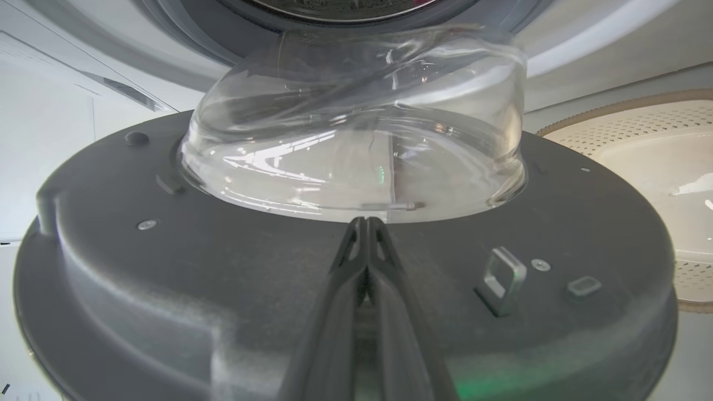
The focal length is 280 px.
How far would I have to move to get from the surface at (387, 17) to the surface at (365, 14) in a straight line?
26 mm.
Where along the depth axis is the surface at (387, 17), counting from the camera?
306 mm.
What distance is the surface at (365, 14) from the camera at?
303 mm.
